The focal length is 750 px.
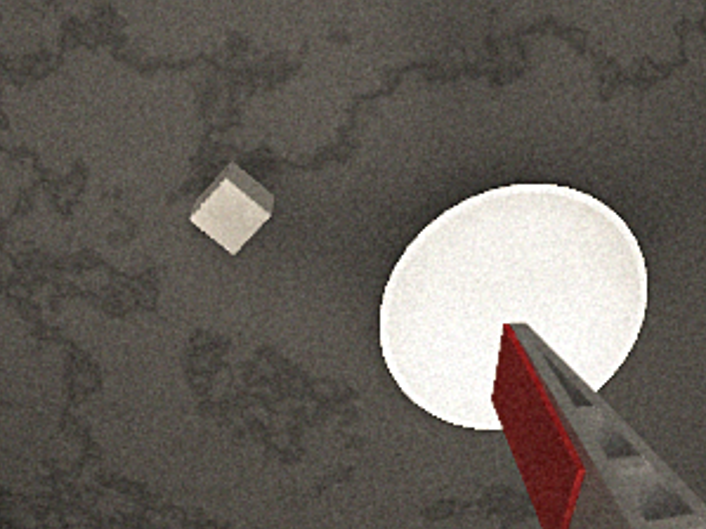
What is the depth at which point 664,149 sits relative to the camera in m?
0.265

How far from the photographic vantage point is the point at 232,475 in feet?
1.044

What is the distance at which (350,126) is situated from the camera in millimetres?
255

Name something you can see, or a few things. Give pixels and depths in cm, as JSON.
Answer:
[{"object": "block", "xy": [232, 209], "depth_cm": 24.5}, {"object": "bowl", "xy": [511, 277], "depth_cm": 27.9}]

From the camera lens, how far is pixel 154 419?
304 millimetres

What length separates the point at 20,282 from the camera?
0.901 feet

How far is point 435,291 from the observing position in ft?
0.915
